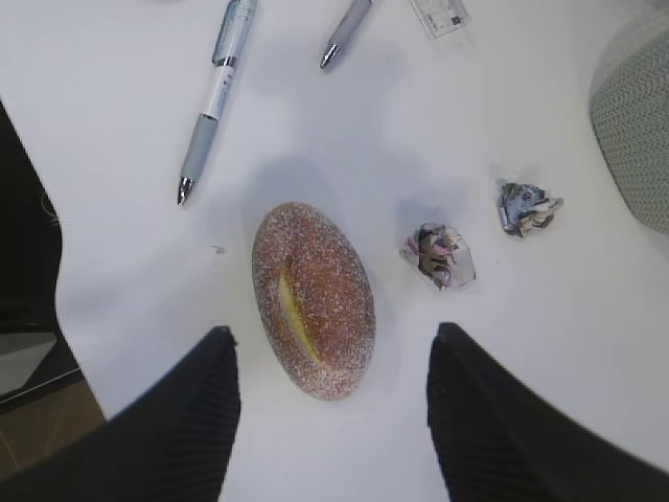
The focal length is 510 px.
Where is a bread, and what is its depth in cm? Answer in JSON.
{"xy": [315, 298], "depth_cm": 26.1}
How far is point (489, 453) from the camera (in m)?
0.083
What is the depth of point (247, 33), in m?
0.324
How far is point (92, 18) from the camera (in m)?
0.305
